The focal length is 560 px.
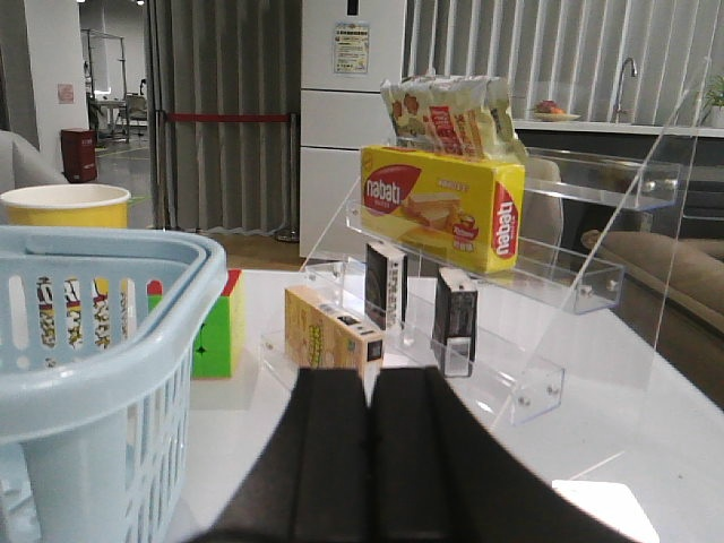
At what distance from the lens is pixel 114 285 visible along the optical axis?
1.310 feet

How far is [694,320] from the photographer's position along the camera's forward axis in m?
1.171

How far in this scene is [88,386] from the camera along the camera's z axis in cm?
20.7

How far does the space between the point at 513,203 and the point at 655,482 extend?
0.824 ft

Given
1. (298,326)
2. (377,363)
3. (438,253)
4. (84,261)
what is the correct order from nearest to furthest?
(84,261)
(377,363)
(438,253)
(298,326)

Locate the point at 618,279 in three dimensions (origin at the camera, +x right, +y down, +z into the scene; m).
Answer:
(0.194, 0.016, 0.420)

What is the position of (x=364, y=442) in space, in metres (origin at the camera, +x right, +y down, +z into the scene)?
(0.001, 0.030, 0.090)

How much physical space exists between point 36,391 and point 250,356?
0.437 metres

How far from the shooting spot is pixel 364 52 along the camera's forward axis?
3170 mm

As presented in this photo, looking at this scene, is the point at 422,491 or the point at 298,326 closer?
the point at 422,491

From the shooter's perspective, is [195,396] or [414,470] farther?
[195,396]

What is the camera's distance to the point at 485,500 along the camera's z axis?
7.2 centimetres

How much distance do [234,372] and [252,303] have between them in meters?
0.201

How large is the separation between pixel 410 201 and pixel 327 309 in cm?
13.2

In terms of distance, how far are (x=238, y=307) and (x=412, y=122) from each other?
27.0cm

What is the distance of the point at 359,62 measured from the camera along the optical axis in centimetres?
318.7

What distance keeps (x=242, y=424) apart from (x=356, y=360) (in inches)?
4.71

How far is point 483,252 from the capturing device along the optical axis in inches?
18.71

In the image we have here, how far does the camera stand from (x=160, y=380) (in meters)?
0.235

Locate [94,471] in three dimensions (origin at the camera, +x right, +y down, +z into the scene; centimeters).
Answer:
(-11.0, 8.8, 23.3)

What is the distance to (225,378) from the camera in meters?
0.581

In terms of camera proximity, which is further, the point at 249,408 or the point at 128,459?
the point at 249,408

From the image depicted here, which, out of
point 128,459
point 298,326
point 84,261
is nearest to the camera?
point 128,459
